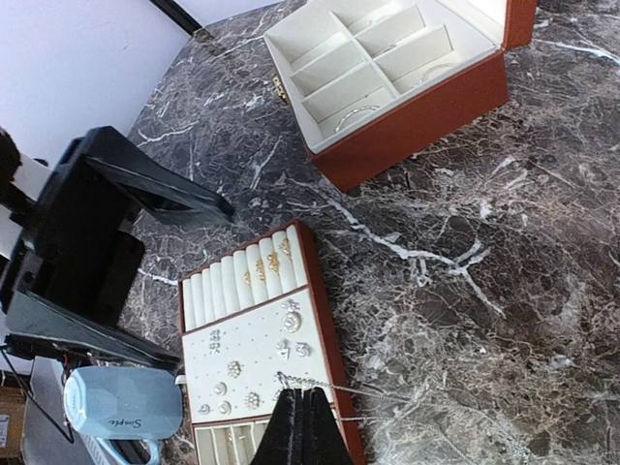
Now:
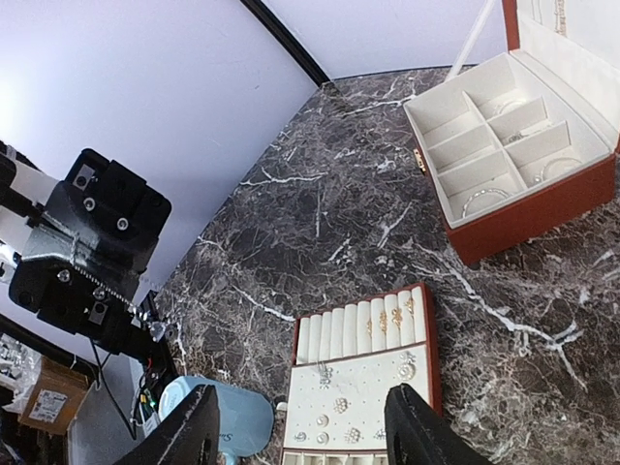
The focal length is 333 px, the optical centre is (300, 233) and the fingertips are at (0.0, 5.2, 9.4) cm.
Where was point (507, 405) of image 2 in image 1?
[413, 343]
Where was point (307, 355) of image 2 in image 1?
[194, 319]
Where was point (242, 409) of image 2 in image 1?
[150, 389]
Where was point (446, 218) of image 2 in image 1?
[307, 143]
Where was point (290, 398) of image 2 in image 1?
[186, 369]
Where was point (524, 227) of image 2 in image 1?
[402, 140]
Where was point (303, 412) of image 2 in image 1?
[201, 382]
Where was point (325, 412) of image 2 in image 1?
[222, 378]
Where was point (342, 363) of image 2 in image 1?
[227, 323]
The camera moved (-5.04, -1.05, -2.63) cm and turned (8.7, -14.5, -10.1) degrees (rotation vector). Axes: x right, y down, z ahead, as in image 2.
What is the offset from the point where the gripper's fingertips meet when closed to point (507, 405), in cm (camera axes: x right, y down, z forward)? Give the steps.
Match in image 1: (413, 343)
Lens distortion: too large to triangulate
Depth by eye ≈ 20.2 cm
Right of the camera ≈ 16.2 cm
Down from the camera ≈ 13.5 cm
Offset = (right, down, depth) - fingertips = (16.2, 13.5, 20.2) - (0.0, 5.2, 9.4) = (16.2, 8.3, 10.8) cm
Between the fingers? no
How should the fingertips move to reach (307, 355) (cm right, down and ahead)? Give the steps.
Match in image 1: (194, 319)
Lens distortion: too large to triangulate
Depth by eye ≈ 33.7 cm
Right of the camera ≈ 0.7 cm
Down from the camera ≈ 12.9 cm
Offset = (right, down, depth) - fingertips = (0.7, 12.9, 33.7) - (0.0, 5.2, 9.4) = (0.7, 7.7, 24.3) cm
Between the fingers? no
